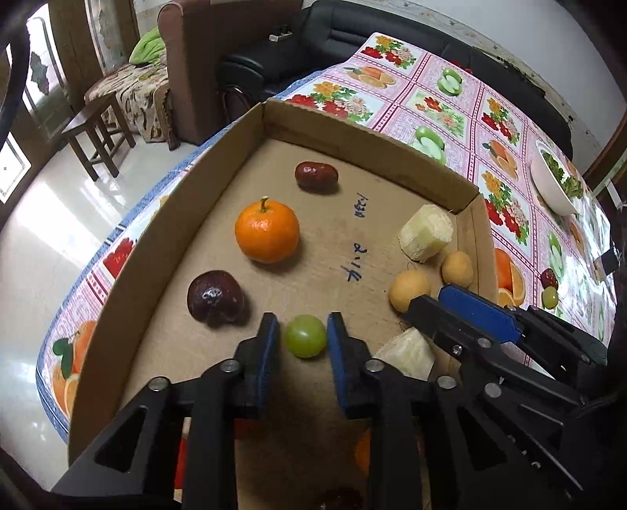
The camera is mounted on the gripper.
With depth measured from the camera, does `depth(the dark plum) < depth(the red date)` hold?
yes
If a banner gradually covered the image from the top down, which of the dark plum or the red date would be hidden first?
the red date
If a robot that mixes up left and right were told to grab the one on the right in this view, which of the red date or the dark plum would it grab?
the dark plum
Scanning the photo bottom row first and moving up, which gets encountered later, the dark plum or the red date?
the red date
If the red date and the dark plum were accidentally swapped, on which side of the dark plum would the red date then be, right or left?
left
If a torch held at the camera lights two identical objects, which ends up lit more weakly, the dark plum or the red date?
the red date
